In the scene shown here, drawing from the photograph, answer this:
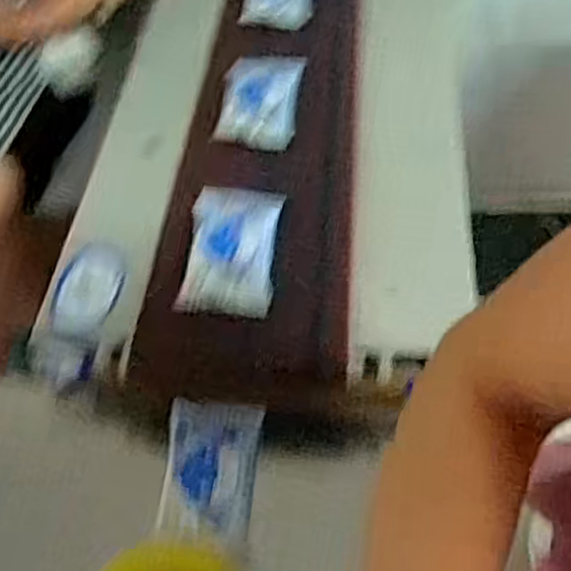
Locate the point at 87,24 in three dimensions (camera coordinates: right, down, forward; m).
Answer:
(-0.283, -0.374, 1.095)

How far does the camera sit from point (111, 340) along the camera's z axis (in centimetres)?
71.4

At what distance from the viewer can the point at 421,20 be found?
4.970 ft

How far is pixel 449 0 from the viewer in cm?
148.7

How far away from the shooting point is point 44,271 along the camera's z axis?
1208 millimetres

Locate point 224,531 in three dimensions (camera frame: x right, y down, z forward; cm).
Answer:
(-5.0, 20.8, 65.7)

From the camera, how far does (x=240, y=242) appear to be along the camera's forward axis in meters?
0.75

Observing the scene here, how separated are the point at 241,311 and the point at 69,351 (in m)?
0.16

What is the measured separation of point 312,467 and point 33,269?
0.66m

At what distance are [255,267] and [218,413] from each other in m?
0.14

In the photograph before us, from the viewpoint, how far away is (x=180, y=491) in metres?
0.67

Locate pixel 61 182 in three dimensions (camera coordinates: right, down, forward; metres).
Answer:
(-0.361, -0.168, 1.248)

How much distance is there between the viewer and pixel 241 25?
3.362 feet

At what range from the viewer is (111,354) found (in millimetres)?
720

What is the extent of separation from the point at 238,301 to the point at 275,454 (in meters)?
0.15

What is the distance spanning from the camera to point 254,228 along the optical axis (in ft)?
2.48
